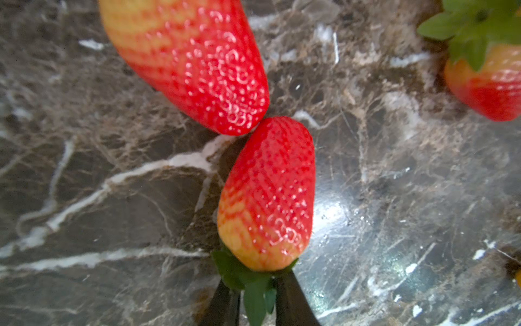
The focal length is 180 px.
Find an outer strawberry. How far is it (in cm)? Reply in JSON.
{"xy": [264, 218], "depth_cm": 6.5}
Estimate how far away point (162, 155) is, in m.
0.08
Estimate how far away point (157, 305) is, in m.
0.10
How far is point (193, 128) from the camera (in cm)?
8.3
